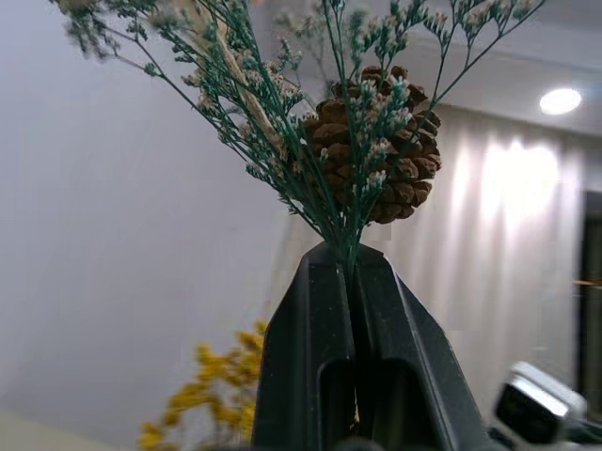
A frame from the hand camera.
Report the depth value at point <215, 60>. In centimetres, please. 9.7 cm.
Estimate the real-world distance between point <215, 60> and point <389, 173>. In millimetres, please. 55 mm.
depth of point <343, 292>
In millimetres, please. 71 mm.
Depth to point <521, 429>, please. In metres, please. 0.253 m.
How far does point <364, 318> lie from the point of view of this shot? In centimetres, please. 6.8 cm.
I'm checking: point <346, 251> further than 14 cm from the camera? No.
